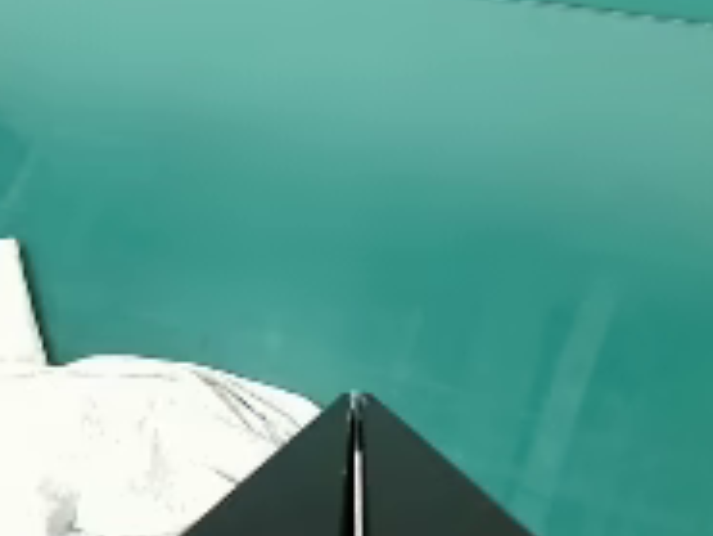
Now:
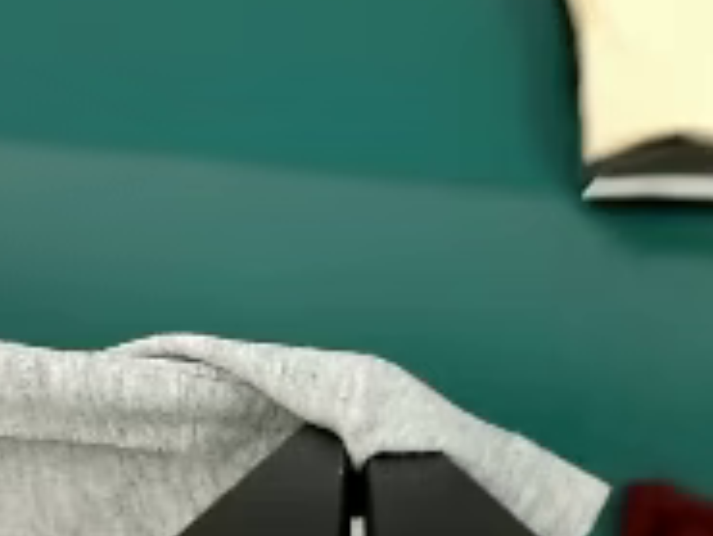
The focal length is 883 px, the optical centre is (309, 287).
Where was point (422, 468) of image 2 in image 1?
on the gripper
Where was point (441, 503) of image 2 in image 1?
on the gripper
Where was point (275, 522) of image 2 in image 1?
on the gripper
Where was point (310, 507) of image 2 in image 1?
on the gripper
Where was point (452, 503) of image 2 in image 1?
on the gripper
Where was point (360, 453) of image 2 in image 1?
moved
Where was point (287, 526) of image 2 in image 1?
on the gripper
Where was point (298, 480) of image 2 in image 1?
on the gripper
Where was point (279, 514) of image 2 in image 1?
on the gripper
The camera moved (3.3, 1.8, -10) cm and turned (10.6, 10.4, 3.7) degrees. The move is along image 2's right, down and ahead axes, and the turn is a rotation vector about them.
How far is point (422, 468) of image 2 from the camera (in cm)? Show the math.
Match in image 1: it moves with the camera, so can't triangulate
Depth ≈ 13.1 cm
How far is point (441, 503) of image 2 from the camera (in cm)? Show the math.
Match in image 1: it moves with the camera, so can't triangulate
Depth ≈ 11.8 cm
